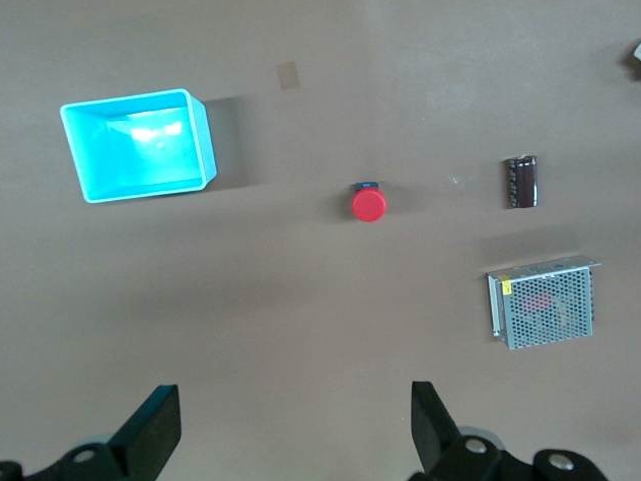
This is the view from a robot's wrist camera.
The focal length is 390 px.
point <286, 394> distance from viewpoint: 589 mm
box pixel: <137, 145>
the button depth value: 444 mm
